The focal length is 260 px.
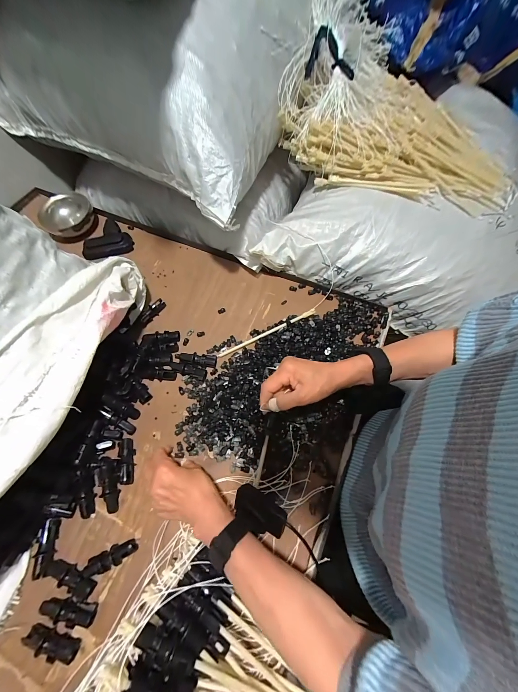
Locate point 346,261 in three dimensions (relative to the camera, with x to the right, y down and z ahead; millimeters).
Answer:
(172, -166, 518)

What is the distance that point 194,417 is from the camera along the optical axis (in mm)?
447

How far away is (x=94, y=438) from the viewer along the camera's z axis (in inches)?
16.04

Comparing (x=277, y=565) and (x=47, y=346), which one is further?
(x=47, y=346)

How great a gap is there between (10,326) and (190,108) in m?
0.38

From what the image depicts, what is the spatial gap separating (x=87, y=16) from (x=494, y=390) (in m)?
0.66

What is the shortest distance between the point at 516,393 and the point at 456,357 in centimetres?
16.9

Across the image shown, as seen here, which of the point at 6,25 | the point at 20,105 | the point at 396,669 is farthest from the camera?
the point at 20,105

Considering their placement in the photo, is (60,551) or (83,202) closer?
(60,551)

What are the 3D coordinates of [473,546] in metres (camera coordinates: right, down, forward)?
(0.135, 0.126, 0.166)

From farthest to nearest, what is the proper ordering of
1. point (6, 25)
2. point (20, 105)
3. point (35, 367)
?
point (20, 105) > point (6, 25) > point (35, 367)

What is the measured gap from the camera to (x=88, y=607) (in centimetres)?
33.7

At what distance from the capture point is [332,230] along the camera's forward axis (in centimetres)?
50.4

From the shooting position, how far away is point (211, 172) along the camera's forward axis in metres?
0.40

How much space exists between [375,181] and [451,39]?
433 millimetres

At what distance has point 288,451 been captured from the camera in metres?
0.41

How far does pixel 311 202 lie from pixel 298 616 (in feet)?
2.11

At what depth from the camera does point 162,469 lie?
1.133ft

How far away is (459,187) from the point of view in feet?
1.72

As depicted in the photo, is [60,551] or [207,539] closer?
[207,539]

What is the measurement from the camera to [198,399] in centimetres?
46.4

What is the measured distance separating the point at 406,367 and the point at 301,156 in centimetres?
46.4

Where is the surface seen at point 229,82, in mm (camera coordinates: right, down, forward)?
(-43, -383, 382)
